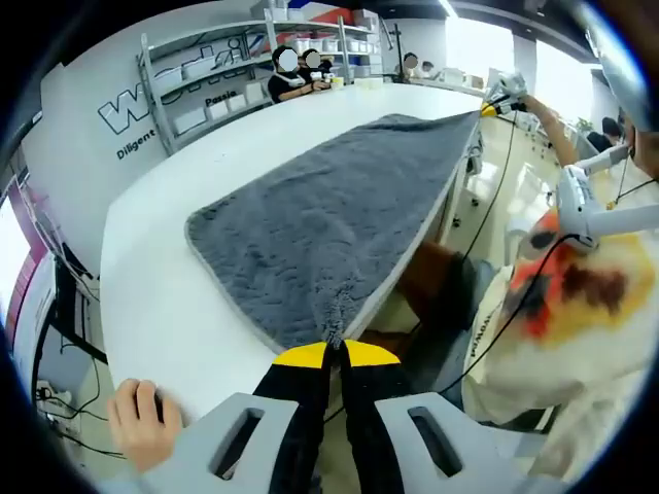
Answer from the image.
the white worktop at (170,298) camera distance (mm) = 222
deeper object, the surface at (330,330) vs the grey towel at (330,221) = grey towel at (330,221)
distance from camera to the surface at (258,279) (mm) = 166
